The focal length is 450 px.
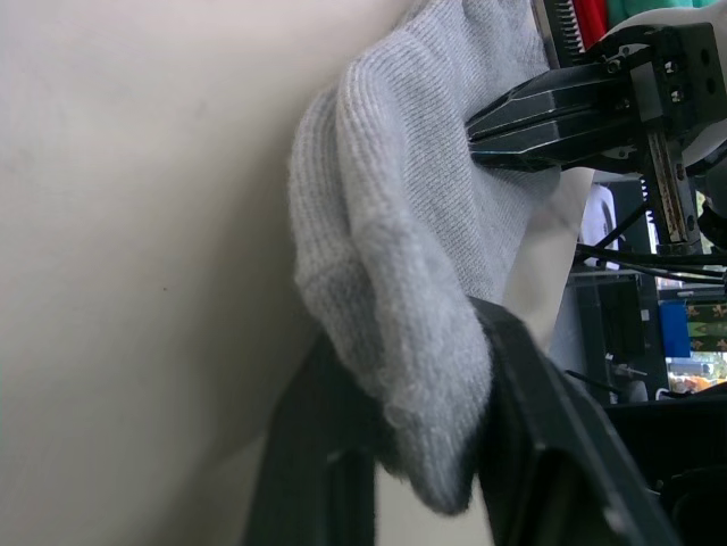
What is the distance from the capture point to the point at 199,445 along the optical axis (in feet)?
0.252

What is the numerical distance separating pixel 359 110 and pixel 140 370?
55mm

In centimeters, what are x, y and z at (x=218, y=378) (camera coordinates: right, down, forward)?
(-2.6, 1.9, 8.0)

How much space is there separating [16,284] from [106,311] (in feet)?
0.039

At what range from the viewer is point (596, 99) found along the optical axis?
158mm

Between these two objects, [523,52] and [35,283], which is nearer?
[35,283]

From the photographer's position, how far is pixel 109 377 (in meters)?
0.069

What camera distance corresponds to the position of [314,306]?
67mm

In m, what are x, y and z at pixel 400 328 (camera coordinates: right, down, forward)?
(0.005, 0.007, 0.058)

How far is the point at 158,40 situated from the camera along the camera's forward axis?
0.076 metres

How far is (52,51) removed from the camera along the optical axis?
66 mm

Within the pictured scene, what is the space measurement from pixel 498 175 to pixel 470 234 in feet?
0.144

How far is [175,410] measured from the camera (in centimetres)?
7.5

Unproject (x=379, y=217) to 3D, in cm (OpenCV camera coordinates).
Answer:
(0.2, -0.7, 6.0)

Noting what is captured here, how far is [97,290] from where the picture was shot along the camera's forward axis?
0.224 feet

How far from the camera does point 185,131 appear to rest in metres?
0.077

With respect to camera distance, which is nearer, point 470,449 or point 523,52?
point 470,449

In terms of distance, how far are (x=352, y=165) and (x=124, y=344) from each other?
4.6 centimetres

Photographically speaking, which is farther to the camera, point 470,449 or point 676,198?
point 676,198

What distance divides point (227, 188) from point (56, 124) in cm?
2.7

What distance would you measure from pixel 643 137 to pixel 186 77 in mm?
158
